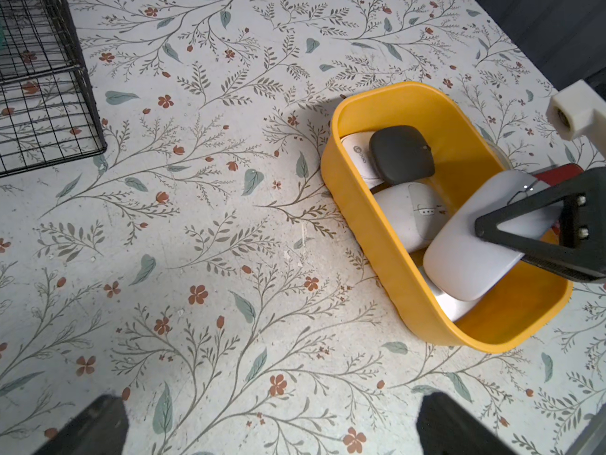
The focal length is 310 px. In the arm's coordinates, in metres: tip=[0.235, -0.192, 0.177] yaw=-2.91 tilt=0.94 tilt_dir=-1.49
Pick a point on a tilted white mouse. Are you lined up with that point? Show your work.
Tilted white mouse: pixel (464, 247)
Spot straight below the gripper: (225, 399)
Offset right in the image ≈ 0.183 m
Offset up in the image ≈ 0.105 m
Image right, in the arm's axes = (cos(yaw), sin(yaw)) = (cos(-2.91), sin(-2.91)) = (-0.973, -0.230)
Image up, in the arm's axes = (-sin(yaw), cos(yaw)) = (0.230, -0.973)
Move = offset right × image right + offset up × image up = 0.183 × (-0.973, -0.230) + 0.105 × (0.230, -0.973) = (-0.154, -0.144) m
Goal = tip + move = (0.235, -0.192) + (-0.154, -0.144) = (0.081, -0.336) m
Length of the move = √((-0.154)² + (-0.144)²) = 0.211 m
Lined up (within 0.02 m)? 0.211 ≥ 0.02, so no
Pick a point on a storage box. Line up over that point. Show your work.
Storage box: pixel (367, 242)
Spot straight below the gripper: (225, 399)
Offset right in the image ≈ 0.125 m
Offset up in the image ≈ 0.125 m
Image right, in the arm's axes = (cos(yaw), sin(yaw)) = (cos(-2.91), sin(-2.91)) = (-0.973, -0.230)
Image up, in the arm's axes = (-sin(yaw), cos(yaw)) = (0.230, -0.973)
Move = offset right × image right + offset up × image up = 0.125 × (-0.973, -0.230) + 0.125 × (0.230, -0.973) = (-0.093, -0.150) m
Goal = tip + move = (0.235, -0.192) + (-0.093, -0.150) = (0.142, -0.342) m
Length of the move = √((-0.093)² + (-0.150)²) = 0.176 m
Lined up before moving (within 0.02 m)? 0.176 ≥ 0.02, so no
